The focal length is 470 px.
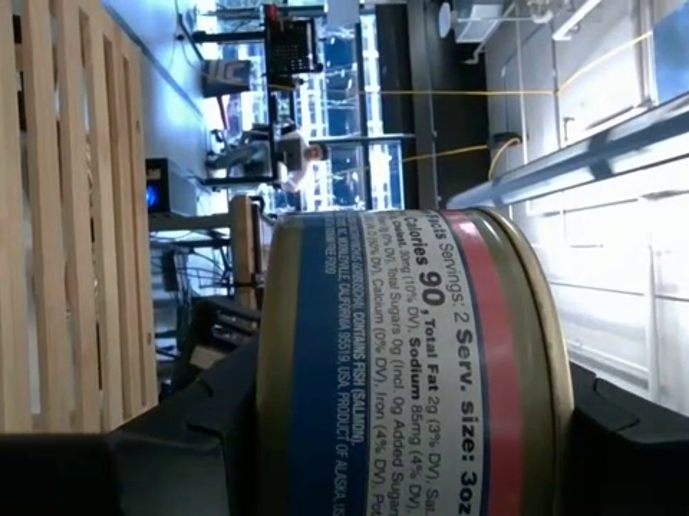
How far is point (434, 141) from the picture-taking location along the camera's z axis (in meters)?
4.66

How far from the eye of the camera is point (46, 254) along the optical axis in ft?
0.63

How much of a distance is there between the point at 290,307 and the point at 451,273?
27mm

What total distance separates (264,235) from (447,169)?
2979 mm

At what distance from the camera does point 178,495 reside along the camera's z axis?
46 mm

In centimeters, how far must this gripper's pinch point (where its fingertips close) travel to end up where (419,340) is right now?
4.2

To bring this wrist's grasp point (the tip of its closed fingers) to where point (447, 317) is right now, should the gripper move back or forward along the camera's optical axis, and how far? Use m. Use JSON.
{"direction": "back", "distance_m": 0.038}

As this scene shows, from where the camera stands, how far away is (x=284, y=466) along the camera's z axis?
64mm

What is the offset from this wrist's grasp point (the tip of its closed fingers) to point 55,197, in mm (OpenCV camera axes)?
(-135, -47, 91)

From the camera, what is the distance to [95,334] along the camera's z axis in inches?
9.27

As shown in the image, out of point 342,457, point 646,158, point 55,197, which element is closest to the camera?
point 342,457

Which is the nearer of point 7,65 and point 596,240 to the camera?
point 7,65

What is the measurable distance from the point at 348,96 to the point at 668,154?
3.23 metres

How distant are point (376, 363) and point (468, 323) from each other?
16mm

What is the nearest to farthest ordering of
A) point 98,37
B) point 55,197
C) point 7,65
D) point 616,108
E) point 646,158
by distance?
point 7,65
point 55,197
point 98,37
point 646,158
point 616,108

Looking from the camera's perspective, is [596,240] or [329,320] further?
[596,240]

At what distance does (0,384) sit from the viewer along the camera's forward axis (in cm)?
16.3

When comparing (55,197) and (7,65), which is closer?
(7,65)

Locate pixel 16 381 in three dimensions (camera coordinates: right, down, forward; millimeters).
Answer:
(-123, 47, 170)

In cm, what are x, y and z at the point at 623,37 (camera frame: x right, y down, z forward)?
(184.5, -145.7, 309.2)

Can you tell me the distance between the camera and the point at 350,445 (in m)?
0.06

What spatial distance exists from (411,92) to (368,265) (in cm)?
488.7

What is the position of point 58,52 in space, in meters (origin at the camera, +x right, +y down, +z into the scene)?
(-0.133, -0.096, 0.213)

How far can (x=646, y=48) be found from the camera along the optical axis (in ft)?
9.50

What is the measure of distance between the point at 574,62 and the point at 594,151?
190.1cm

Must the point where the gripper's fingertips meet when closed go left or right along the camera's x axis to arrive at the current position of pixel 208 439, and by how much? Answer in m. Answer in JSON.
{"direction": "left", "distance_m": 0.025}

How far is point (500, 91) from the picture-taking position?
469.7 centimetres
